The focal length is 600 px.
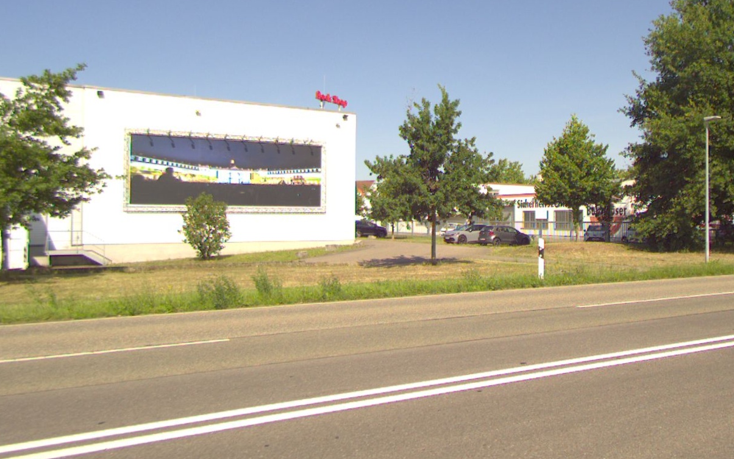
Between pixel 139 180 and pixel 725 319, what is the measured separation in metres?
32.7

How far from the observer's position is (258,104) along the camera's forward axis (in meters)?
37.8

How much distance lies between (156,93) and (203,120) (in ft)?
9.44

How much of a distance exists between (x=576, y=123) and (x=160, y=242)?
2510cm

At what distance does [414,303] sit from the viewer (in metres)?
10.4

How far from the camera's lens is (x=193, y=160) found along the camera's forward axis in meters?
36.3

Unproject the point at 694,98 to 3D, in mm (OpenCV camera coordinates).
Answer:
(17917, -6865, 31093)

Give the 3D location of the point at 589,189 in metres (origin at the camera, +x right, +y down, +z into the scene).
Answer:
(13.22, -2.27, 34.50)

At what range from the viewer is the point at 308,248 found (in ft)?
113

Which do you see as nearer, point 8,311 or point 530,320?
point 530,320

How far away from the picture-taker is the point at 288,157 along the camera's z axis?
3870 cm

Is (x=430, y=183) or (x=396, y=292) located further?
(x=430, y=183)

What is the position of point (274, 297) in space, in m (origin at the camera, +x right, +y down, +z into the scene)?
(-1.68, 1.18, 11.26)

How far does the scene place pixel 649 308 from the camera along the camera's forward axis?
9081 mm

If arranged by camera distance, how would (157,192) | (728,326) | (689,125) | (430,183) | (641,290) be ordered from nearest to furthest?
(728,326), (641,290), (430,183), (689,125), (157,192)

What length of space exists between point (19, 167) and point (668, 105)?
97.4ft

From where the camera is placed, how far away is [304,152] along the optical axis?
39.2 metres

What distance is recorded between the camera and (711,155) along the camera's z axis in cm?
2903

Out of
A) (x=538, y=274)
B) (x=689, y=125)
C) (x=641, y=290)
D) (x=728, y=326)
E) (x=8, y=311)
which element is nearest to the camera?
(x=728, y=326)

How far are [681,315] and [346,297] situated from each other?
569cm

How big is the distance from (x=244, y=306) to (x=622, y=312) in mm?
6078

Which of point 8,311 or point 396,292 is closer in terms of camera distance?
point 8,311

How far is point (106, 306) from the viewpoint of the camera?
10155mm
